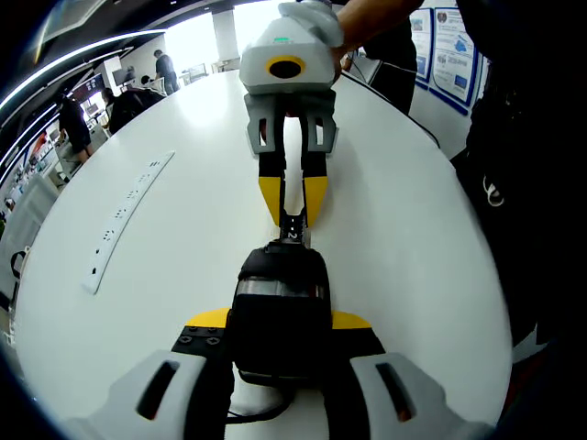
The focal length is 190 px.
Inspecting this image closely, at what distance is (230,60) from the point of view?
363.4 cm

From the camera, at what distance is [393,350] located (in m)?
0.115

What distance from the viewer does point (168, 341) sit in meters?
0.124

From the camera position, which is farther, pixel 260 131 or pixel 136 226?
pixel 136 226

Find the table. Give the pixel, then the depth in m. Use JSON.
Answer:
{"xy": [184, 211], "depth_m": 0.220}

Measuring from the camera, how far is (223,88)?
698 mm

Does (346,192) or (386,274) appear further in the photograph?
(346,192)

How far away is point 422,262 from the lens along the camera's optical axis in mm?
163

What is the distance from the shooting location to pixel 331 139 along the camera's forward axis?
0.526ft

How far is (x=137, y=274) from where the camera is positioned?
0.165 meters

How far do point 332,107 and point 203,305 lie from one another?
214 mm

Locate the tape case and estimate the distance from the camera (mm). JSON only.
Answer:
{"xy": [280, 276], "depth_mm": 80}

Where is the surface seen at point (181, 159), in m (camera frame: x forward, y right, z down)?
(0.301, -0.189, -0.110)

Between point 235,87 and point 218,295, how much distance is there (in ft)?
2.795

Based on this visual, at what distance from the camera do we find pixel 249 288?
7.6 centimetres

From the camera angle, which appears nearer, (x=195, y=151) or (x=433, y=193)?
(x=433, y=193)

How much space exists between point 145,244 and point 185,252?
0.066 m

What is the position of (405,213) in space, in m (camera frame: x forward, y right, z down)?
(0.205, 0.148, -0.009)

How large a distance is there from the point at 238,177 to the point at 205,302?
168 millimetres
